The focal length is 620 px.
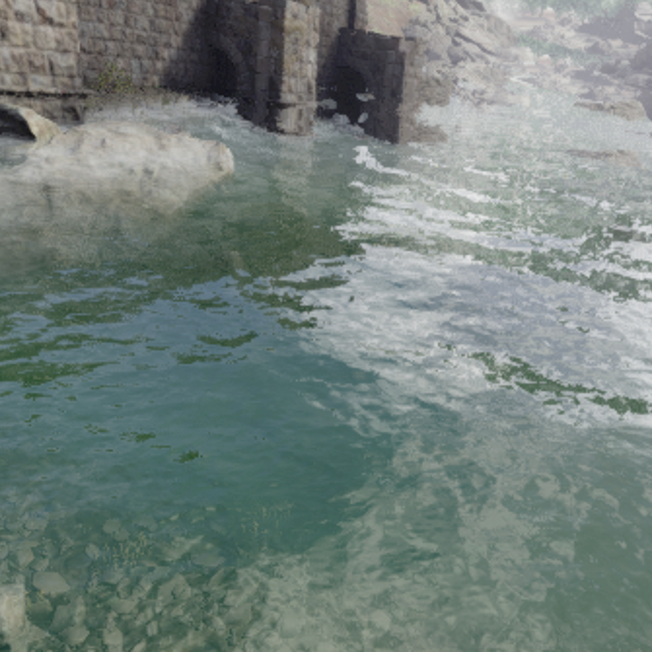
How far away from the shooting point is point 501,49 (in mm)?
74308

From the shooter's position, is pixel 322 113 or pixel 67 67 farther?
pixel 322 113

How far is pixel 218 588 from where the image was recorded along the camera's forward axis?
5.01 metres

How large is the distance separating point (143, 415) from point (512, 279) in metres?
8.69

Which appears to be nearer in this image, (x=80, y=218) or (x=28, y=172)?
(x=80, y=218)

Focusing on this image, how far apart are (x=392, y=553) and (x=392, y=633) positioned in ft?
2.91

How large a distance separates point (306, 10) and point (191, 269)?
15.4 m

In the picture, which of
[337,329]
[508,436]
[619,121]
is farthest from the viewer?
[619,121]

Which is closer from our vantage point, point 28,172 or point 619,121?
point 28,172

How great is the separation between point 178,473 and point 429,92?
29762 mm

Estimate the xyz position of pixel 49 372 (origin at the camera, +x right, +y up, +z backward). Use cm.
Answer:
(-307, -56, -744)

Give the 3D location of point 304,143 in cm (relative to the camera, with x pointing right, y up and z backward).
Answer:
(-54, 563, -1995)

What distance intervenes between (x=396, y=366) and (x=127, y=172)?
657cm

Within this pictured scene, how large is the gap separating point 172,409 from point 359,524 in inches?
103

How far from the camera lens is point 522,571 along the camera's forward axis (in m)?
5.45

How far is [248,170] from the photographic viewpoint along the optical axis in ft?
53.8

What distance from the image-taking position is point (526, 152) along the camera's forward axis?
27.3m

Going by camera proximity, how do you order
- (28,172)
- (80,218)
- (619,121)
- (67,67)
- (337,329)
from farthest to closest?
(619,121) → (67,67) → (28,172) → (80,218) → (337,329)

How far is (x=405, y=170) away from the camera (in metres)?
20.8

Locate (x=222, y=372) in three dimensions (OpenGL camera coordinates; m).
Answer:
(-1.25, -0.61, -8.03)

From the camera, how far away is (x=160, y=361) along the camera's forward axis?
26.4 feet

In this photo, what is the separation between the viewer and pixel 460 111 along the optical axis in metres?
33.0

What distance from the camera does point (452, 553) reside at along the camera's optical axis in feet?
18.4
